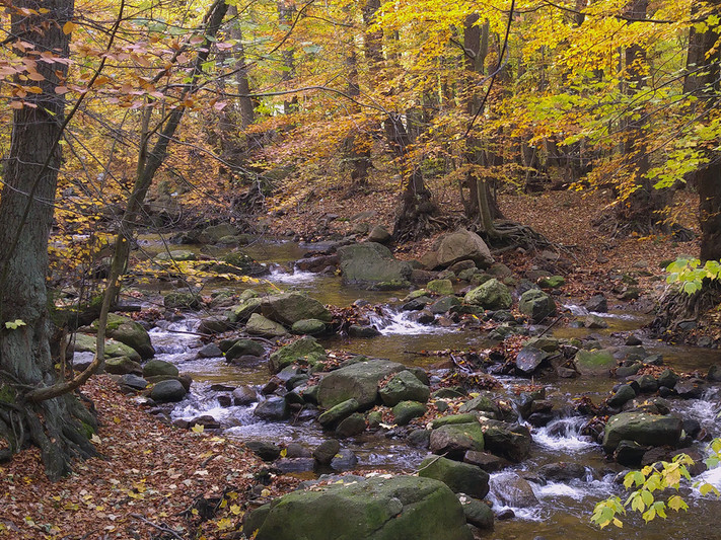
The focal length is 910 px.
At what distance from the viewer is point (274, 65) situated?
8759 mm

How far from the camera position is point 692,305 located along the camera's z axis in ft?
49.8

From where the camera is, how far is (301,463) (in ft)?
34.0

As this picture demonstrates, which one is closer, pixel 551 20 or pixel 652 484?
pixel 652 484

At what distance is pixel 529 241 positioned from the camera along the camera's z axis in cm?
2155

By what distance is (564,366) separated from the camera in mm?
13877

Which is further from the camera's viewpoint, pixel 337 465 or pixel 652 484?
pixel 337 465

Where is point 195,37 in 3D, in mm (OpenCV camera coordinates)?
(-1037, -1500, 6266)

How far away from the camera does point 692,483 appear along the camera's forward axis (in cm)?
992

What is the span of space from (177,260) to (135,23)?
118 inches

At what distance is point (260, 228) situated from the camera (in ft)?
78.5

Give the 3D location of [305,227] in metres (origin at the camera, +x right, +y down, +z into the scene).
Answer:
(-1.46, -1.19, 26.84)

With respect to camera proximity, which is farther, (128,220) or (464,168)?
(464,168)

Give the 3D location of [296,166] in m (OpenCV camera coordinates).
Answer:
(-1.58, -2.71, 24.95)

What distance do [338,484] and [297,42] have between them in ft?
13.3

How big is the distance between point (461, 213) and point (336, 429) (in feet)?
40.2

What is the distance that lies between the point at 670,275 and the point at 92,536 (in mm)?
5563

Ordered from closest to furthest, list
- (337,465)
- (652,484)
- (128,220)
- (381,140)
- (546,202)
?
(652,484) < (128,220) < (337,465) < (381,140) < (546,202)

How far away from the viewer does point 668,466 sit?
3954mm

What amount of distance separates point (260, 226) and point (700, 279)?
1907cm

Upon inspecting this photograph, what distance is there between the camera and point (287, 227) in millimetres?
27147

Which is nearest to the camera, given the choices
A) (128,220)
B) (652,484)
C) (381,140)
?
(652,484)

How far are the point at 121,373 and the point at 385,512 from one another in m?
5.87
